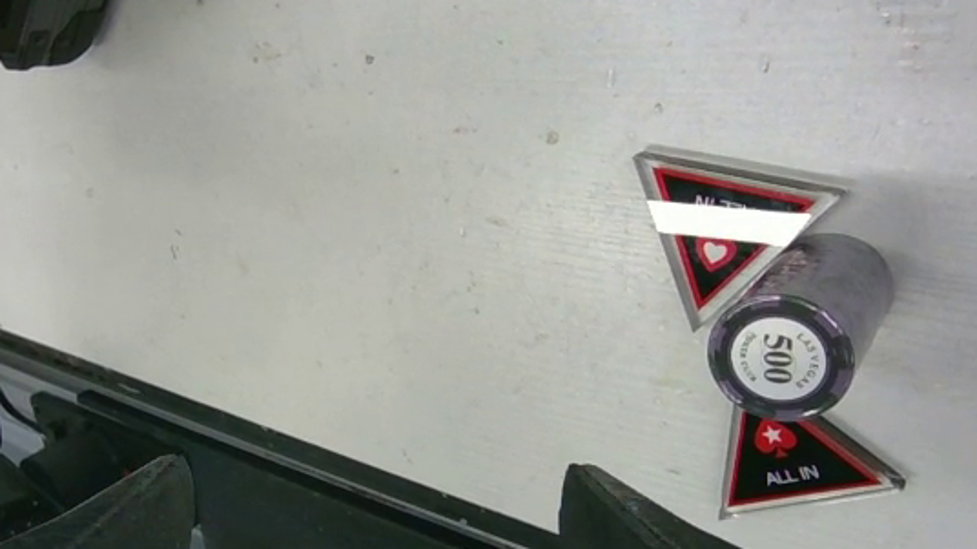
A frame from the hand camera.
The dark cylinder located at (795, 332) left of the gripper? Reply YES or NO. NO
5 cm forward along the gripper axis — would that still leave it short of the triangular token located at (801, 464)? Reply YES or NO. YES
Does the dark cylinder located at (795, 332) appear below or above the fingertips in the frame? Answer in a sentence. In the frame, the dark cylinder located at (795, 332) is above the fingertips.
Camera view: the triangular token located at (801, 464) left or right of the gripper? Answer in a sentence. Relative to my fingers, the triangular token located at (801, 464) is on my right.
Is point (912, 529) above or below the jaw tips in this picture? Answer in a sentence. Point (912, 529) appears below the jaw tips in the picture.
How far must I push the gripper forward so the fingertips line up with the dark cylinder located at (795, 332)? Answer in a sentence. To be level with the dark cylinder located at (795, 332), the gripper must still advance 7.0 cm.
